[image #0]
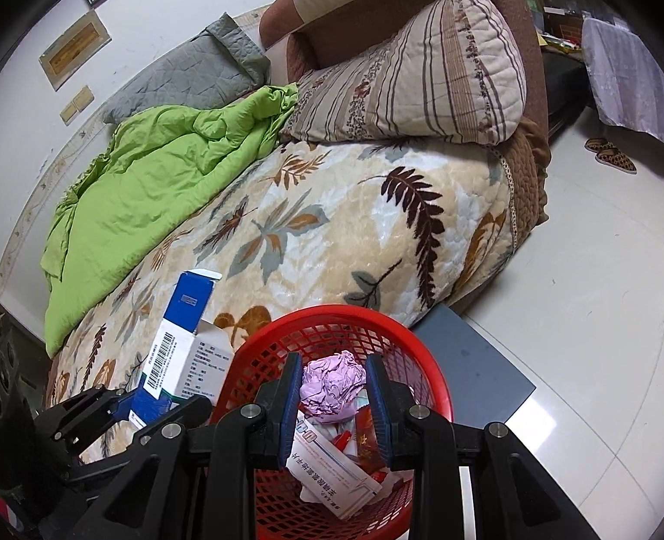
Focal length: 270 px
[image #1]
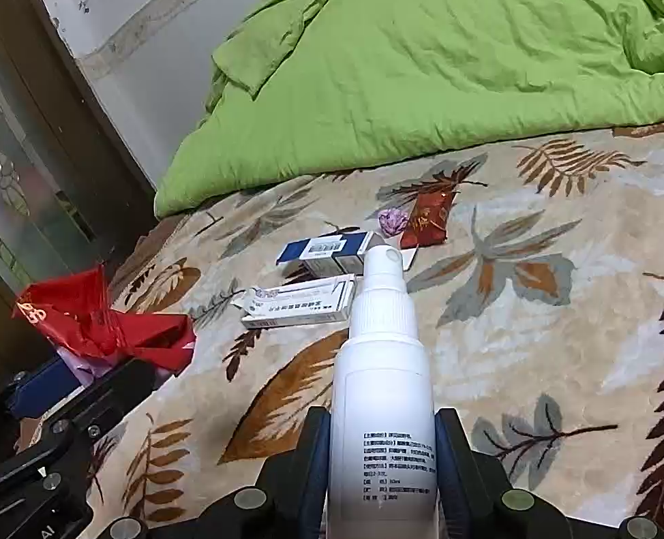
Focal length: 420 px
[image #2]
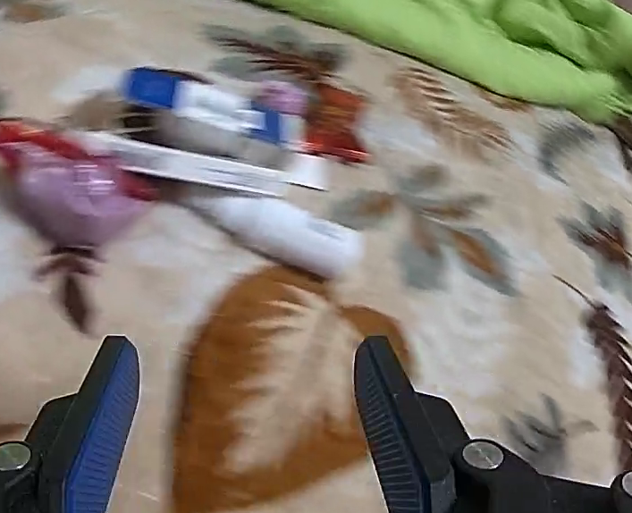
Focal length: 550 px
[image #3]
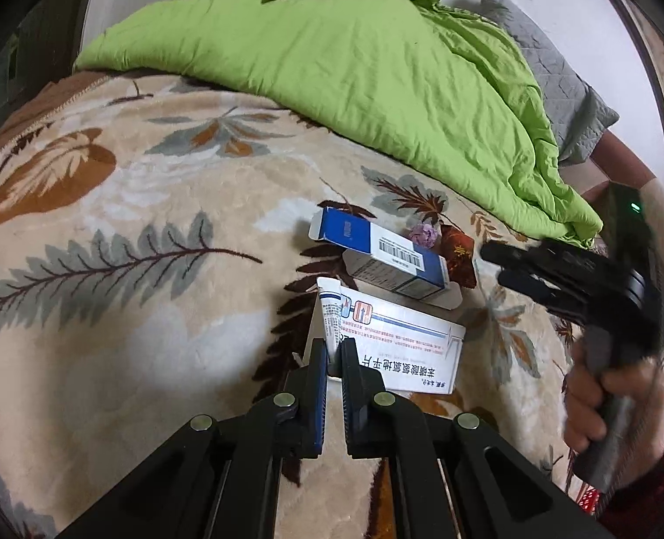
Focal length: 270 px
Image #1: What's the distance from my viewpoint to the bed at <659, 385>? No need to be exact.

approximately 183 millimetres

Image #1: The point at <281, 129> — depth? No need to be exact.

approximately 690 millimetres

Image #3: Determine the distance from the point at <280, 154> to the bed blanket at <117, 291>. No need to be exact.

approximately 194 millimetres

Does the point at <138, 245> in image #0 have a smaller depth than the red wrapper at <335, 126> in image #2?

no

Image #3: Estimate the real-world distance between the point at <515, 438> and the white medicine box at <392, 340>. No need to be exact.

approximately 167 millimetres

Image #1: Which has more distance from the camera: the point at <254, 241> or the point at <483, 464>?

the point at <254, 241>

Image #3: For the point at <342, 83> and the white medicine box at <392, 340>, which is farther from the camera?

the point at <342, 83>

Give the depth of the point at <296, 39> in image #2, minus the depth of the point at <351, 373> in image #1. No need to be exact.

385 millimetres

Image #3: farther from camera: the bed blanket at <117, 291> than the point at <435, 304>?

no

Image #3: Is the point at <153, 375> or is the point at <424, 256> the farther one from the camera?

the point at <424, 256>

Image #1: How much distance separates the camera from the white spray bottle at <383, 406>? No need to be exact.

approximately 104 millimetres

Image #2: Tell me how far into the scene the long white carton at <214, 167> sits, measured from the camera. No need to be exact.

approximately 273 millimetres

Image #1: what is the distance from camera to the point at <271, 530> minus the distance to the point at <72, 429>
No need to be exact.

approximately -47 millimetres

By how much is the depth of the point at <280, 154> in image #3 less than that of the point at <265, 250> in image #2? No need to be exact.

53 millimetres

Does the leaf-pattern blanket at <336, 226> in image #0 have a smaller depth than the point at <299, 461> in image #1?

no

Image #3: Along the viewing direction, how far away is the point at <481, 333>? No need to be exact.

approximately 231 millimetres

